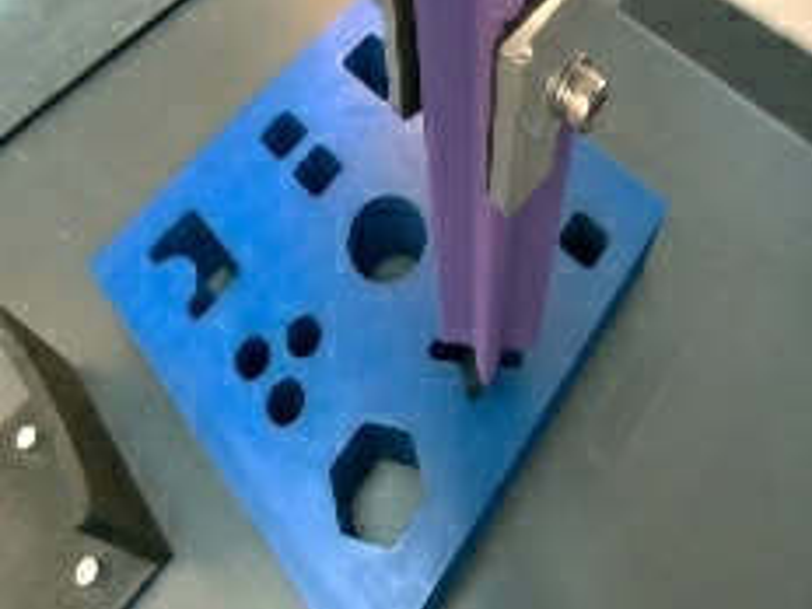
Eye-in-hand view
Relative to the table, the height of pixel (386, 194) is two inches.
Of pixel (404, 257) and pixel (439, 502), pixel (404, 257) is lower.
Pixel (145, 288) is two inches above the table.
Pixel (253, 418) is two inches above the table.
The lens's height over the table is twelve inches.
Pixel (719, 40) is one inch above the table.
